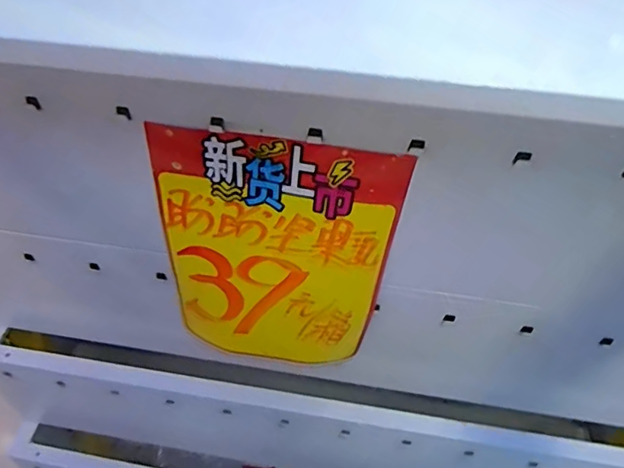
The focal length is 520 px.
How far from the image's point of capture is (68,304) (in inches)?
25.68

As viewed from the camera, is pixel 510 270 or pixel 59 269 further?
pixel 59 269

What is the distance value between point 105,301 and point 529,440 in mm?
530

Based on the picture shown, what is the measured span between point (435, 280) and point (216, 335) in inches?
9.33

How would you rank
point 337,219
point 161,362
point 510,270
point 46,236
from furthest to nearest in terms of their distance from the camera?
point 161,362
point 46,236
point 510,270
point 337,219

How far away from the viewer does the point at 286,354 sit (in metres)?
0.563

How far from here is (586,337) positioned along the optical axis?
518mm

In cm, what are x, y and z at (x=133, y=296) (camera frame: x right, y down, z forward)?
(-22.2, 7.8, 63.8)

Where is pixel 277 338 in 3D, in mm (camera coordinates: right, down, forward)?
(-36, 109, 547)

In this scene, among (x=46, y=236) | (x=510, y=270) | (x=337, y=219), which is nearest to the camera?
(x=337, y=219)

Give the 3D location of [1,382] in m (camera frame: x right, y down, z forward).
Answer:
(-0.433, 0.207, 0.703)

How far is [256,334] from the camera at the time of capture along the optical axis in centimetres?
54.6

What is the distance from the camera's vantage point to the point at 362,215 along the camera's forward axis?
427mm

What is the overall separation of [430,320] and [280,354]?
0.161 m

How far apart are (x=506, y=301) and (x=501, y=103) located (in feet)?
0.912

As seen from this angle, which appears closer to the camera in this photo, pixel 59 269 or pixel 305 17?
pixel 305 17

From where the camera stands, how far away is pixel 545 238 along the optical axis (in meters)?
0.454

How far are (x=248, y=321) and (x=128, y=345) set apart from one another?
24.1cm

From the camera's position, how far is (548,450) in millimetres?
606

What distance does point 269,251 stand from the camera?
468 millimetres

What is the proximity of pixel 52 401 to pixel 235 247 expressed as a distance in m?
0.495

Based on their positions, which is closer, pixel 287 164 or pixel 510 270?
pixel 287 164

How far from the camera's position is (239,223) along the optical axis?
0.453m
